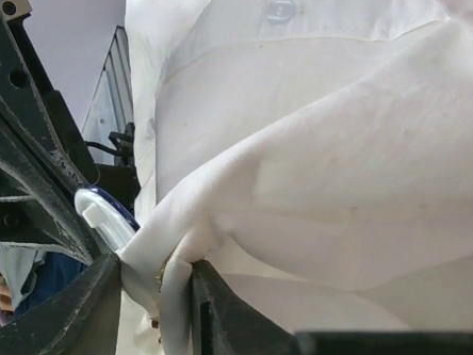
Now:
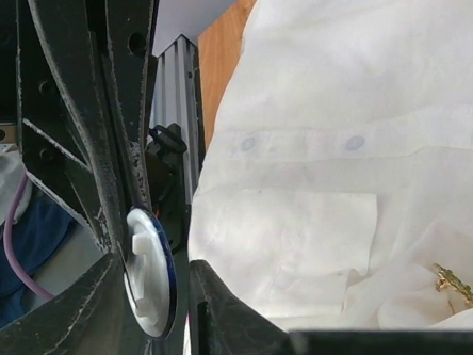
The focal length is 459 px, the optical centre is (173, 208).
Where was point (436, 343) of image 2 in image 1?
on the gripper
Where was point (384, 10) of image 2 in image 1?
out of view
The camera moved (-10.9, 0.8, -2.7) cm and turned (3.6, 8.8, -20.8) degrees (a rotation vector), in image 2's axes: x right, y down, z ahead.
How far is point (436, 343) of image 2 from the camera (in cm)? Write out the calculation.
Match in image 1: it moves with the camera, so can't triangulate
Depth ≈ 3.4 cm
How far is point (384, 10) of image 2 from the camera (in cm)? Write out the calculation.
Match in image 1: out of view, so can't triangulate
Depth ≈ 35.3 cm
